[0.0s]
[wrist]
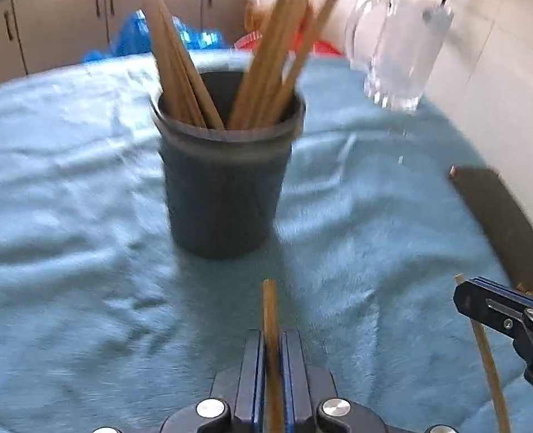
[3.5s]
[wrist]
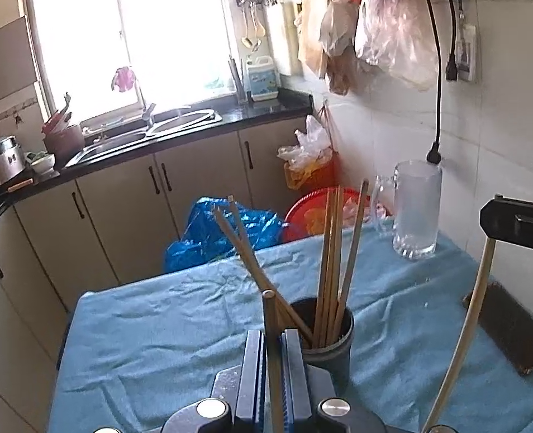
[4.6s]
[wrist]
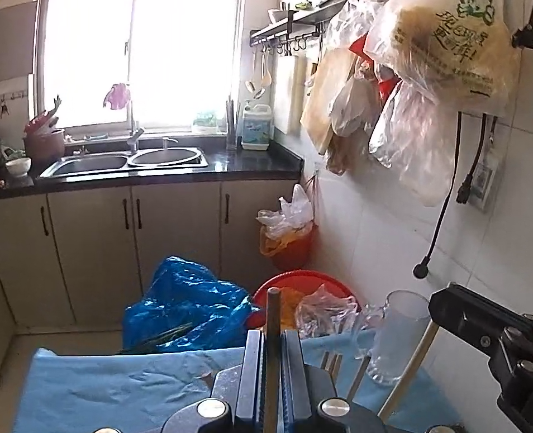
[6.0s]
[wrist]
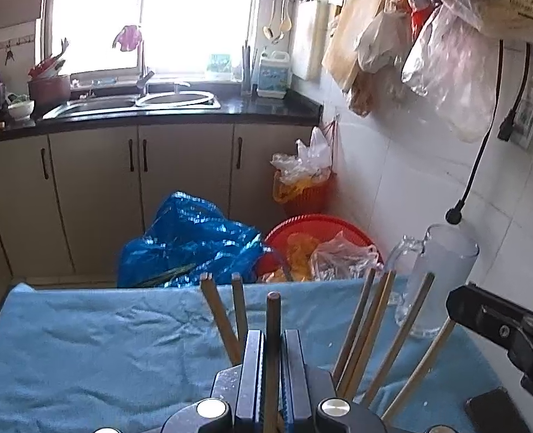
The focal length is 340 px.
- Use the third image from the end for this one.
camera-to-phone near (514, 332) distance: 14 inches
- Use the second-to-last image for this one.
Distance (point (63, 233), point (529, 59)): 63 inches
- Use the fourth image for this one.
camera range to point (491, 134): 21 inches
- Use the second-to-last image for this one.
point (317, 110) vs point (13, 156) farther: point (13, 156)
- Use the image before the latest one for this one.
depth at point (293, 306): 39 inches
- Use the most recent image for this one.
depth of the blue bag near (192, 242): 32 inches
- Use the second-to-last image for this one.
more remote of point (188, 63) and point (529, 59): point (188, 63)
